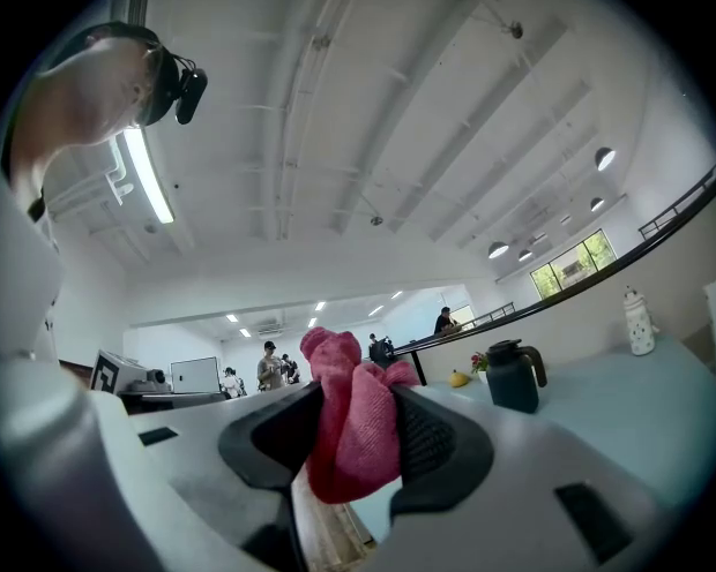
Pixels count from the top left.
**Question:** Need the camera-distance difference: pixel (470, 181) minus pixel (355, 401). Answer in m. Number only.
**Answer:** 3.03

**Question:** Need the camera-distance difference: pixel (332, 232) minus pixel (395, 185). Answer in m. Number only.
**Answer:** 0.48

**Question:** Need the camera-distance difference: pixel (453, 195) minus pixel (254, 230). Answer in m. Number only.
**Answer:** 0.75

**Question:** What's the distance from my viewpoint to pixel (439, 140) in m? Number only.
**Answer:** 2.25

